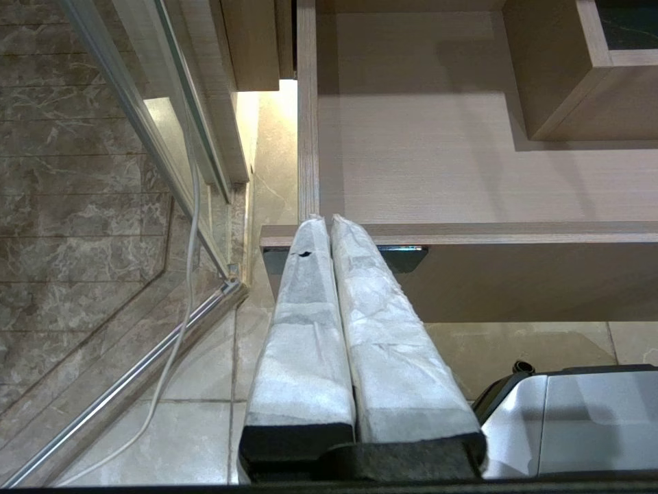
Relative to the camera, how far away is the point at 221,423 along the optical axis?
595mm

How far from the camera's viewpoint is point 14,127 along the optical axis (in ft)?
2.411

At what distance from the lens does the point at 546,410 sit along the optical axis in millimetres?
436

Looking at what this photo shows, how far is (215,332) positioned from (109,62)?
1.528ft

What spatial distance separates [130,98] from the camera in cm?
27.6

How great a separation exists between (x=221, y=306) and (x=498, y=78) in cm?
46.0

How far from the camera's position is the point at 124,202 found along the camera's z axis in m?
0.701

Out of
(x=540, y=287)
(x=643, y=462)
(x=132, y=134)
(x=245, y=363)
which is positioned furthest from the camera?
(x=132, y=134)

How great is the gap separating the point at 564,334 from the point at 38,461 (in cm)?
76.2

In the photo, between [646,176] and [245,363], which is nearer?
[646,176]

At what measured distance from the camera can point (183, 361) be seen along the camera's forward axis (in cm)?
62.3

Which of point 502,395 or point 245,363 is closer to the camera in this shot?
point 502,395

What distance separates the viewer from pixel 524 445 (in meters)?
0.426

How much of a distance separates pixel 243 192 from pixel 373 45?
29.5 centimetres

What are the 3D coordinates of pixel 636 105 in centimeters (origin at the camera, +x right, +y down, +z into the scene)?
(29.5, -13.7, 46.7)

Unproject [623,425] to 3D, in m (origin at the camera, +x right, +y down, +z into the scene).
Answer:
(0.268, 0.164, 0.436)

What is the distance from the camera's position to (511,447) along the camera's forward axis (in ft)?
1.396

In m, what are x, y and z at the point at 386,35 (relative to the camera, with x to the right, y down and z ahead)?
(0.066, -0.254, 0.551)

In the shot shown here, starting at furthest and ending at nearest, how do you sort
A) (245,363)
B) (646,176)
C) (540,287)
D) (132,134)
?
(132,134)
(245,363)
(646,176)
(540,287)

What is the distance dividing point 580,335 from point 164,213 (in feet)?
2.216

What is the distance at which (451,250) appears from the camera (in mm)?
280

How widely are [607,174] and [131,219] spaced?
2.103 ft

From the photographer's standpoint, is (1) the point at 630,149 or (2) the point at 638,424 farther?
(1) the point at 630,149
